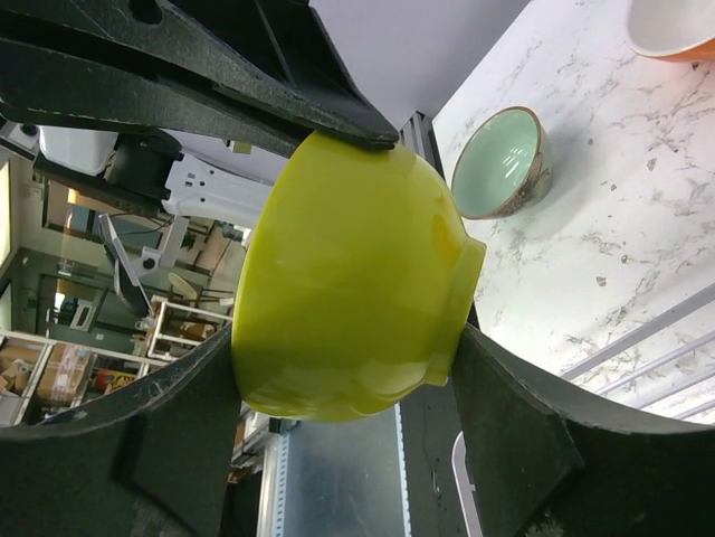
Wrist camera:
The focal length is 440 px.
<question>State whether the orange bowl at 668,30 appears left or right of the gripper. Return JSON.</question>
<answer>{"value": "right"}</answer>
<question>500 millimetres forward along the gripper axis — would that still leave it short of the orange bowl at 668,30? Return JSON.</question>
<answer>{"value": false}</answer>
